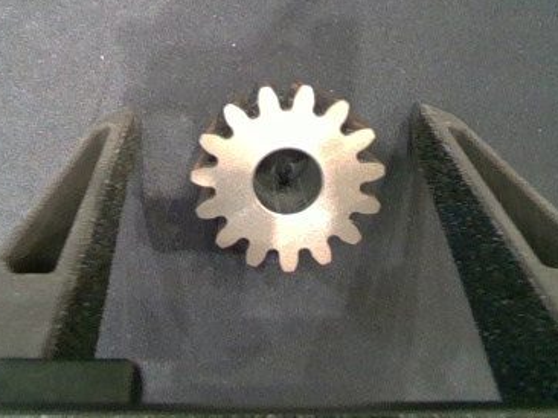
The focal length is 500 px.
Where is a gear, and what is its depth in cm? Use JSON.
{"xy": [285, 167], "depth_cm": 12.2}
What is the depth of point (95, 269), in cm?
8.5
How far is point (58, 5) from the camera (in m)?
0.125
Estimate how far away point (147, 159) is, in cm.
13.2
